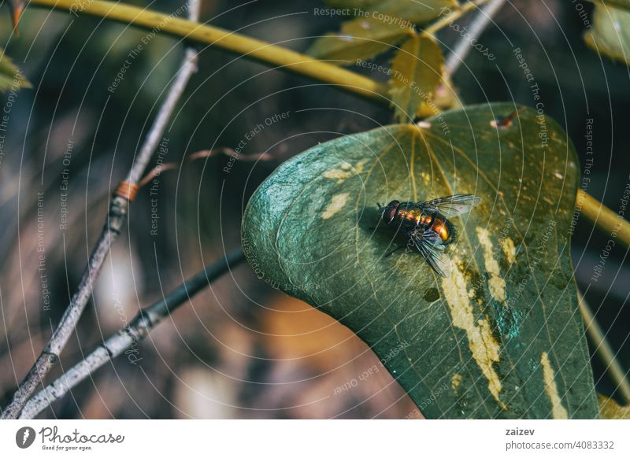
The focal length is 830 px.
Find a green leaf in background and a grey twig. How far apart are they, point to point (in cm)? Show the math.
Green leaf in background: at (491, 258), depth ≈ 9.5 cm
Grey twig: at (128, 334), depth ≈ 11.4 cm
Difference in the image plane ≈ 4.7 cm
Depth difference = 11.4 - 9.5 = 1.9 cm
Straight-line distance = √(difference in the image plane² + depth difference²) = √(4.7² + 1.9²) = 5.1 cm
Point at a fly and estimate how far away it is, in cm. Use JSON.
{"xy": [429, 225], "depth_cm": 9.5}
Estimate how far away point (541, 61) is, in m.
0.140
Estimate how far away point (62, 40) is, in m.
0.133
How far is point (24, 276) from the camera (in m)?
0.131
